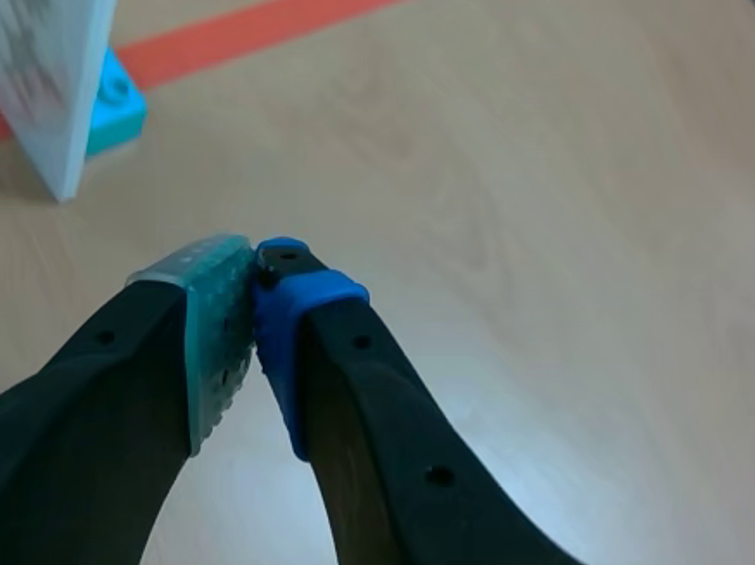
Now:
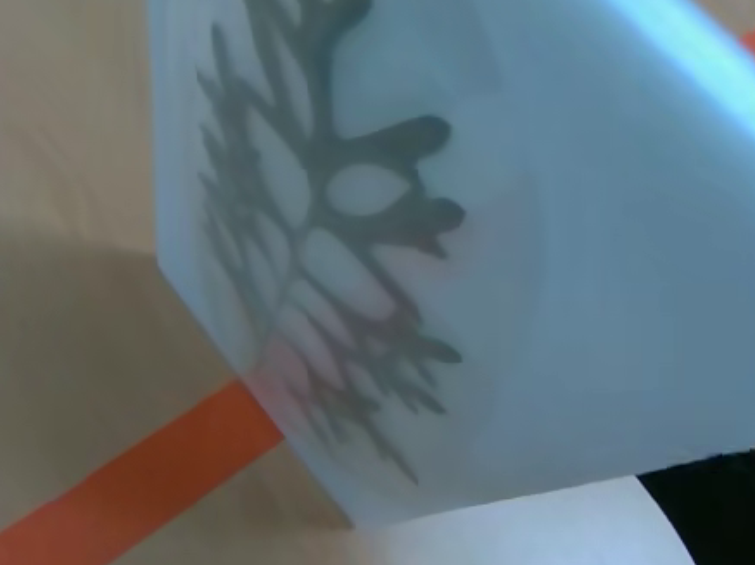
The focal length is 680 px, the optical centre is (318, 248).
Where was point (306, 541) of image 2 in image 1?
[16, 205]
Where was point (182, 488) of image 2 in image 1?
out of view
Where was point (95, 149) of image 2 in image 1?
out of view
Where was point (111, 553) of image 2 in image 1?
out of view
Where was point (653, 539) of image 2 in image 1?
hidden
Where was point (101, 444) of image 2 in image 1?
out of view
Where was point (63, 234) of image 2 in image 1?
out of view
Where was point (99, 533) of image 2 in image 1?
out of view
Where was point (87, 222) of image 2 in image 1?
out of view
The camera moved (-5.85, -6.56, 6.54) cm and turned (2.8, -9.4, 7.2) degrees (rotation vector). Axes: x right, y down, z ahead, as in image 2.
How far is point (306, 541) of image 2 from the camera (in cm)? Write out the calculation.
In image 1: (16, 205)
Lens distortion: small
Corrected for the turn = (16, 205) rotated by (-2.8, 9.4, -7.2) degrees = (141, 269)
Shift in y = 269 - 541 = -272 px
Pixels from centre = 269 - 248 = 21 px
Depth = (focal length × move down - pixels from centre × move ahead) / shift = (680 × (-6.56) - 21 × 6.54) / (-272) = (-4460.8 - 137.34) / (-272) = -4598.14 / (-272) = 16.9 cm
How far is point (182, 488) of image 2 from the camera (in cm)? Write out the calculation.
In image 1: out of view, so can't triangulate
Depth ≈ 16.9 cm
